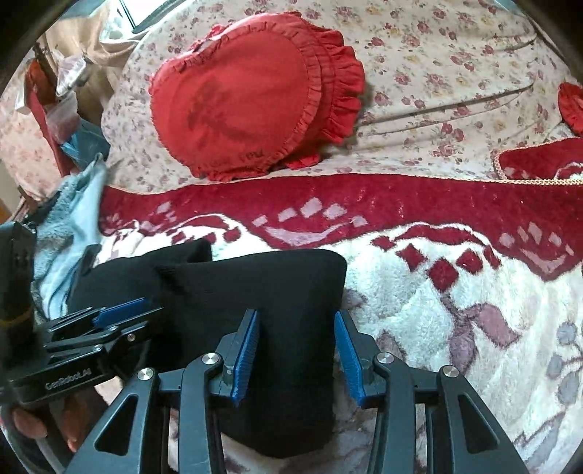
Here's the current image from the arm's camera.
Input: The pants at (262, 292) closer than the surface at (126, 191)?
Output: yes
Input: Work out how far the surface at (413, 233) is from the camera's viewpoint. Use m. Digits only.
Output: 0.181
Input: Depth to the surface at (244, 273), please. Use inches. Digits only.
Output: 5.9
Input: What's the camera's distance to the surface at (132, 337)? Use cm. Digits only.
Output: 11.6
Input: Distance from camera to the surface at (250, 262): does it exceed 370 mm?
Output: no
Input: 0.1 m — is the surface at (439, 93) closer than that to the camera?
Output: no
